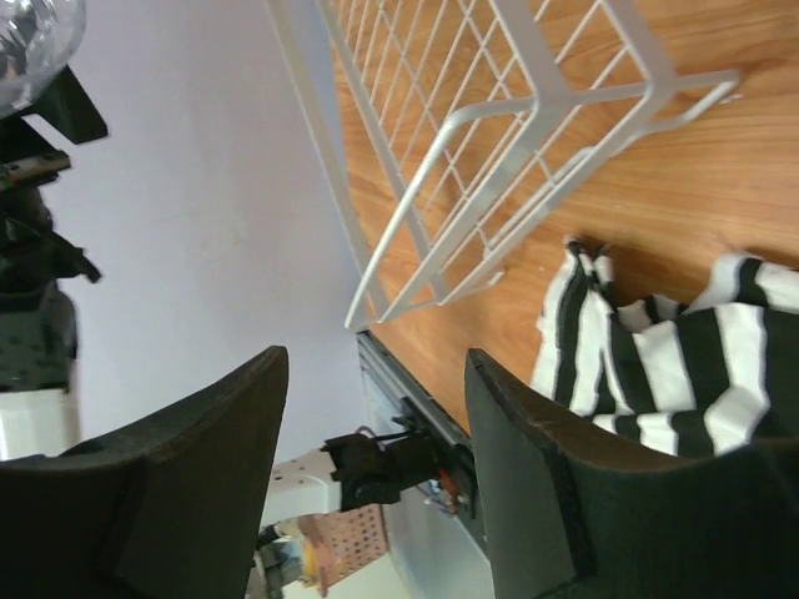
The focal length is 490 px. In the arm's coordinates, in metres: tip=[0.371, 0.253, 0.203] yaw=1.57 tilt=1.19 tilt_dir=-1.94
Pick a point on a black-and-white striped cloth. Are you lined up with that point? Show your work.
Black-and-white striped cloth: pixel (697, 379)
Going straight down, the gripper lands at: (753, 263)
Gap right in the picture ≈ -0.002 m
Gap up in the picture ≈ -0.066 m
Picture right, in the arm's axes = (cos(yaw), sin(yaw)) = (cos(1.57), sin(1.57)) = (0.001, 1.000)
Picture up, in the arm's axes = (-sin(yaw), cos(yaw)) = (-1.000, 0.001)
Move = gap right · picture right + gap up · picture up = -0.002 · (0.001, 1.000) + (-0.066) · (-1.000, 0.001) = (0.066, -0.002) m
Goal = tip + move = (0.371, 0.253) + (0.066, -0.002) = (0.437, 0.251) m
Length of the move = √(0.066² + (-0.002)²) = 0.066 m
Lined up (within 0.02 m)? 0.066 ≥ 0.02, so no
